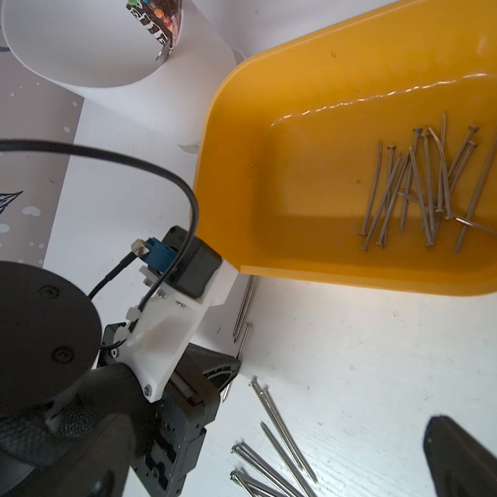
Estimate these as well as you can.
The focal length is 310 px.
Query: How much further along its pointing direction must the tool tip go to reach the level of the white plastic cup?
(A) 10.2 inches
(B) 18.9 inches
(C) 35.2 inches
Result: (A) 10.2 inches
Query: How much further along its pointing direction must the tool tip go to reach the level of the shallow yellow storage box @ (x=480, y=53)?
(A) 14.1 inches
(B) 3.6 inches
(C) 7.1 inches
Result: (C) 7.1 inches
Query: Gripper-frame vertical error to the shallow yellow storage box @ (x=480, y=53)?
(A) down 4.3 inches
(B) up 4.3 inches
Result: (B) up 4.3 inches
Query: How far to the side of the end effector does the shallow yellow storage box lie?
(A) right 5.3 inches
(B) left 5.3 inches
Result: (A) right 5.3 inches
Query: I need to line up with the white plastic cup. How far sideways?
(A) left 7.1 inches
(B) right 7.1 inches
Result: (A) left 7.1 inches
